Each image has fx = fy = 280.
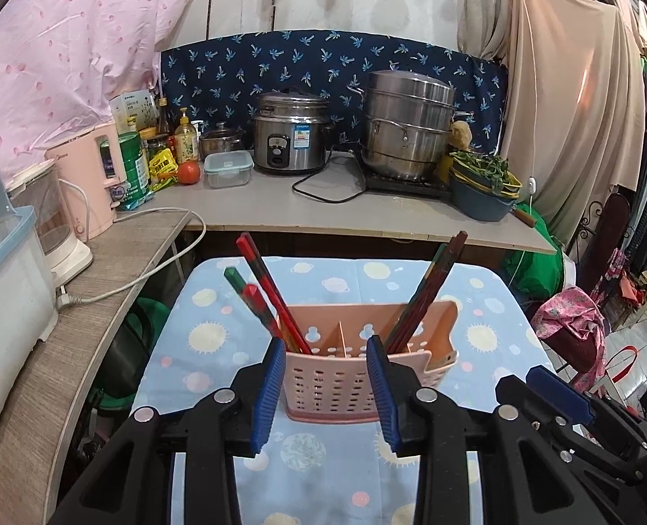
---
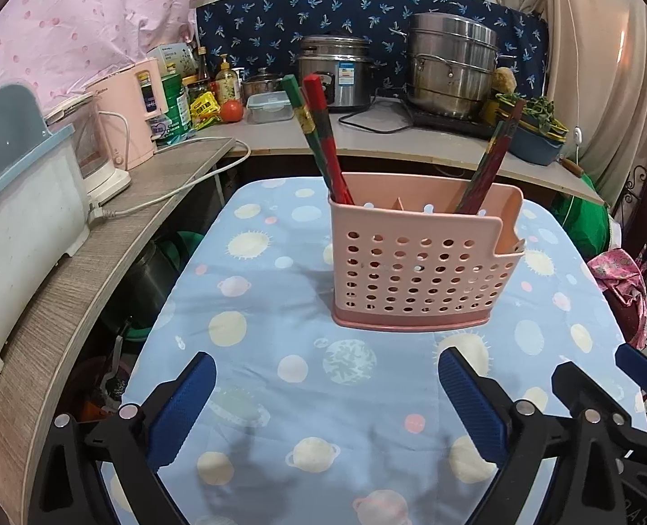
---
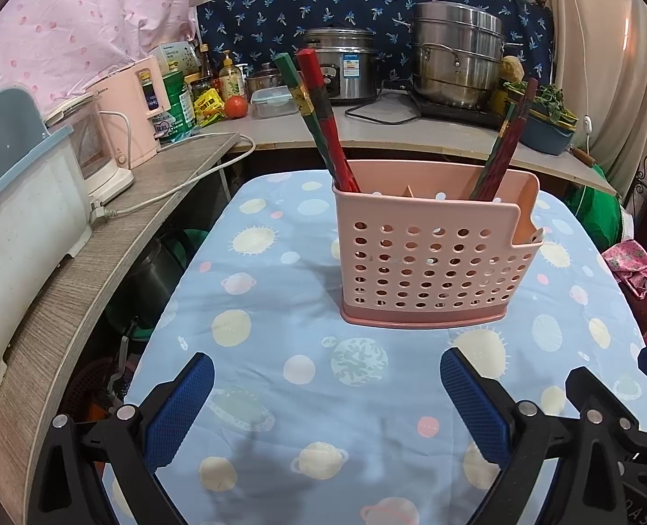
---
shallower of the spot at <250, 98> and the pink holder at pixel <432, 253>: pink holder at pixel <432, 253>
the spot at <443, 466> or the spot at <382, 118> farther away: spot at <382, 118>
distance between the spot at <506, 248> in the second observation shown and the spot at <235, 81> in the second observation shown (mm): 1001
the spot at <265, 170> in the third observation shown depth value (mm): 641
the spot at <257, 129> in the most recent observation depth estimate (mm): 647
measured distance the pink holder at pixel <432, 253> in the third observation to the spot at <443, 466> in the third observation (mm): 176
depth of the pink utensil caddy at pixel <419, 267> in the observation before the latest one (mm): 227
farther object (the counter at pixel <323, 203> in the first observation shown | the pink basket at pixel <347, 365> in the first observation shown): counter
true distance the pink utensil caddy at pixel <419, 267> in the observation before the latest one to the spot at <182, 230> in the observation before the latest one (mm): 669
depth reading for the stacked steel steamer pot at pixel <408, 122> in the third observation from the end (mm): 671
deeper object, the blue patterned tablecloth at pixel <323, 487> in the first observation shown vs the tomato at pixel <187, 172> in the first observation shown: tomato
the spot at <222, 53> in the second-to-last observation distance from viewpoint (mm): 884
